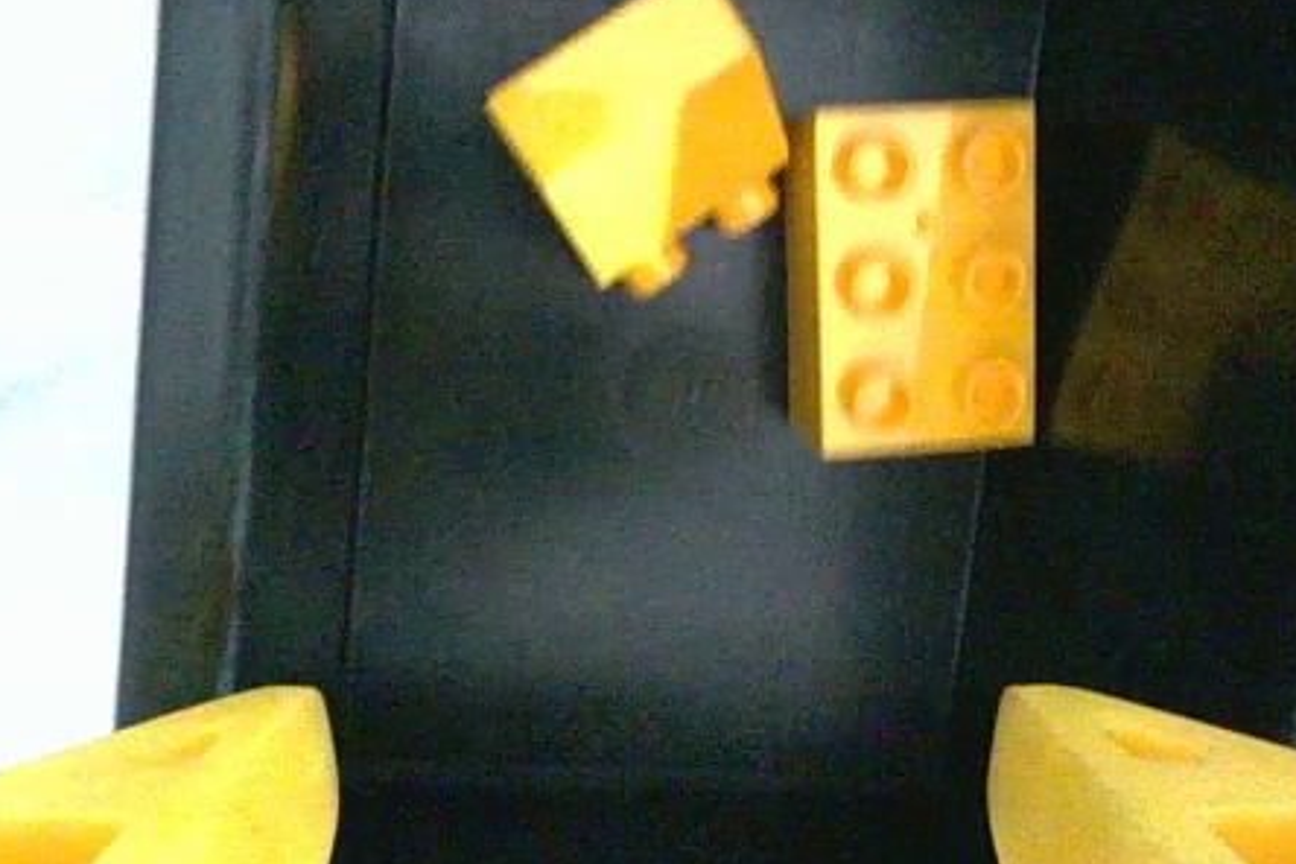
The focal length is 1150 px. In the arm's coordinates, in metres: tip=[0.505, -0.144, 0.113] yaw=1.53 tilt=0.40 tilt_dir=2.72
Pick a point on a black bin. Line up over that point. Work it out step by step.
Black bin: pixel (249, 340)
Going straight down, the gripper lands at: (572, 497)
Offset right in the picture ≈ -0.033 m
Offset up in the picture ≈ 0.033 m
Picture right, in the arm's axes = (cos(yaw), sin(yaw)) = (cos(1.53), sin(1.53)) = (0.041, 0.999)
Picture up, in the arm's axes = (-sin(yaw), cos(yaw)) = (-0.999, 0.041)
Move = offset right × picture right + offset up × picture up = -0.033 × (0.041, 0.999) + 0.033 × (-0.999, 0.041) = (-0.034, -0.032) m
Goal = tip + move = (0.505, -0.144) + (-0.034, -0.032) = (0.471, -0.176) m
Length of the move = √((-0.034)² + (-0.032)²) = 0.047 m
Already lined up (within 0.02 m)? 0.047 ≥ 0.02, so no
